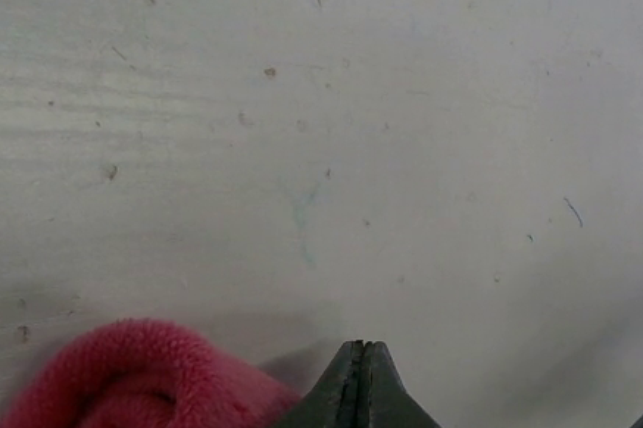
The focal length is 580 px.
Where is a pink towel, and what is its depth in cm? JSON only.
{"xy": [139, 393], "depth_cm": 10.8}
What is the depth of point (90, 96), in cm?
11.6
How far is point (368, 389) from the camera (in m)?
0.109
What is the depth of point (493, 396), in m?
0.229
